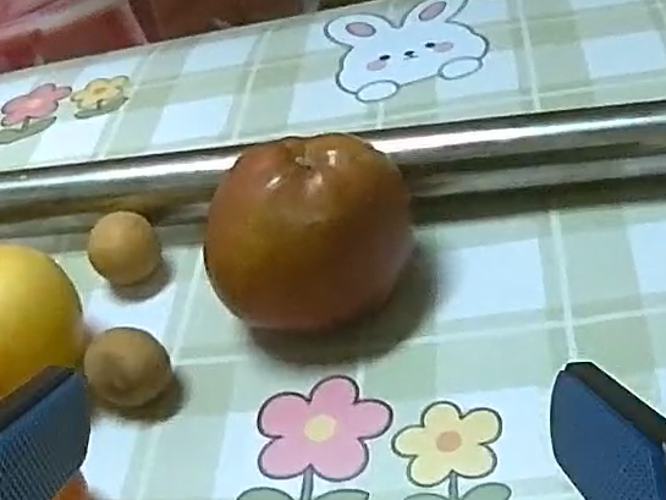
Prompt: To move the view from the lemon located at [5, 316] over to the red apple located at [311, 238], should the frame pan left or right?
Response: right

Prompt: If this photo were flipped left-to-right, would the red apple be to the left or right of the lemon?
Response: left

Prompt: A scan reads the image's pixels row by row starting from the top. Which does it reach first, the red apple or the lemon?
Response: the red apple

